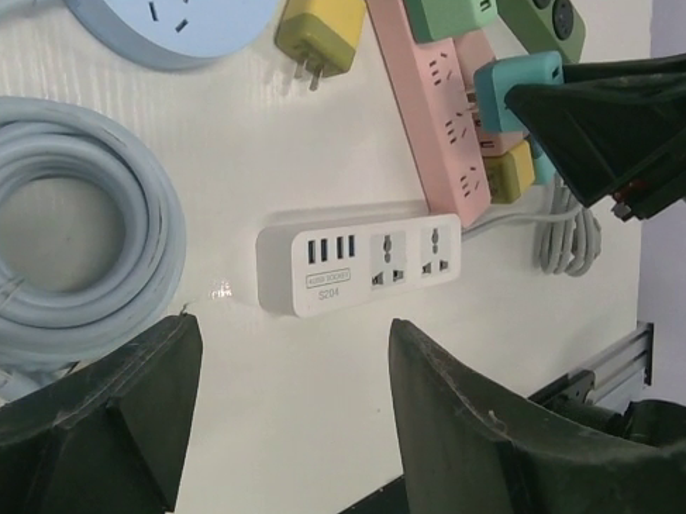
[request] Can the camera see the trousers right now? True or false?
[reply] False
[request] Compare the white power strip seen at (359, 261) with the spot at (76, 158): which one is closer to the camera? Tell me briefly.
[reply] The spot at (76, 158), it seems.
